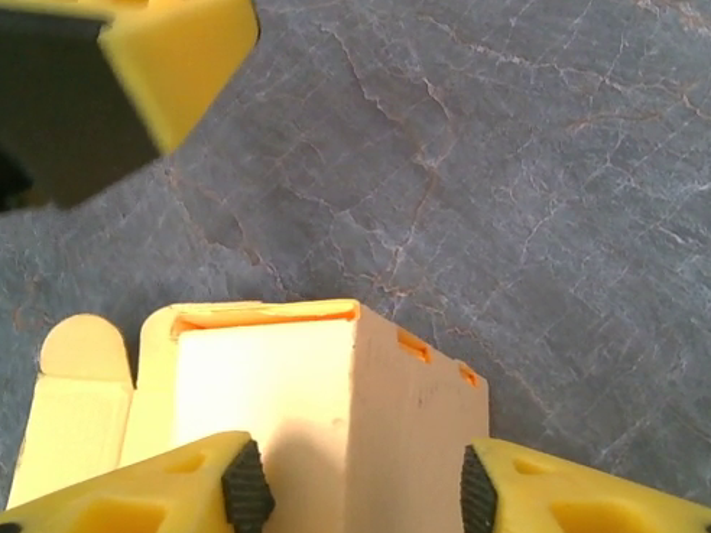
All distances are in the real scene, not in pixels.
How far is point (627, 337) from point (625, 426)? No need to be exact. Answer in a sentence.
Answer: They're about 3 cm apart.
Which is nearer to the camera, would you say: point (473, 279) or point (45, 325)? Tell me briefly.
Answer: Point (473, 279).
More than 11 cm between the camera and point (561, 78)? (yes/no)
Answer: Yes.
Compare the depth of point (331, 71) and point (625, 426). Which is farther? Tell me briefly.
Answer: Farther: point (331, 71)
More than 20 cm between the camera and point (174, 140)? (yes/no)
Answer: No.
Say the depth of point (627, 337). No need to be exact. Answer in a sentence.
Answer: That's 17 cm.
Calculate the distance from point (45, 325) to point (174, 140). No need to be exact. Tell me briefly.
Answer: 17 cm
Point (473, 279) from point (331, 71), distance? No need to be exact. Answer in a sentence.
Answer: My estimate is 12 cm.
